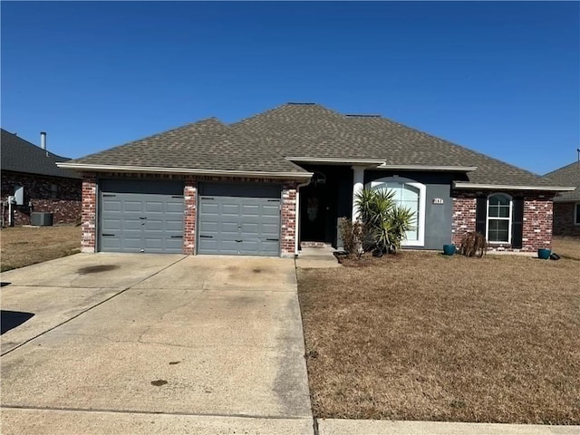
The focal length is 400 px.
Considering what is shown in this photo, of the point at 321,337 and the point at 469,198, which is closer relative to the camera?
the point at 321,337

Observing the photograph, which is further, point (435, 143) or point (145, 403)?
point (435, 143)

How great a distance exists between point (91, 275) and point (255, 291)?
381 cm

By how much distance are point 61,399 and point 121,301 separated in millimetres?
3344

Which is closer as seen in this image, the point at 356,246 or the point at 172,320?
the point at 172,320

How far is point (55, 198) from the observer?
2655 centimetres

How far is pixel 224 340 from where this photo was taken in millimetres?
5031

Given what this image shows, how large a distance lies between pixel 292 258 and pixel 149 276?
178 inches

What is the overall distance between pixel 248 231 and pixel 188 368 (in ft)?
27.1

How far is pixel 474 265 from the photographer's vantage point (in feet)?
38.4

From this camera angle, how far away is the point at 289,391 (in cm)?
373

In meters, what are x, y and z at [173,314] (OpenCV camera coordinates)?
(-1.76, 1.46, 6.08)

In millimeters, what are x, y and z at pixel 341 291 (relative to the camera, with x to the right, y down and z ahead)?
(991, 1430, 7805)

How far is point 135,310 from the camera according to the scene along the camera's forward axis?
621cm

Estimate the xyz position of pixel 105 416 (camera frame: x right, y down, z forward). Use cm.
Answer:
(-148, 159, 323)

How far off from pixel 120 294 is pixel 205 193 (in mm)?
5522

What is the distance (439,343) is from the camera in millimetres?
5031

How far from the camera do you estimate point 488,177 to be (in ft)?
50.1

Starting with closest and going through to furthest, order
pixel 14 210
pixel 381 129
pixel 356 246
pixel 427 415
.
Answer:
pixel 427 415 < pixel 356 246 < pixel 381 129 < pixel 14 210

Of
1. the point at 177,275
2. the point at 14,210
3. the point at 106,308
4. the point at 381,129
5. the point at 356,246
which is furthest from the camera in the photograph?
the point at 14,210

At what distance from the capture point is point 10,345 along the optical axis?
15.5ft

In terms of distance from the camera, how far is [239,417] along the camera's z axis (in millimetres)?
3279

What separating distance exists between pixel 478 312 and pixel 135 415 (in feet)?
17.8
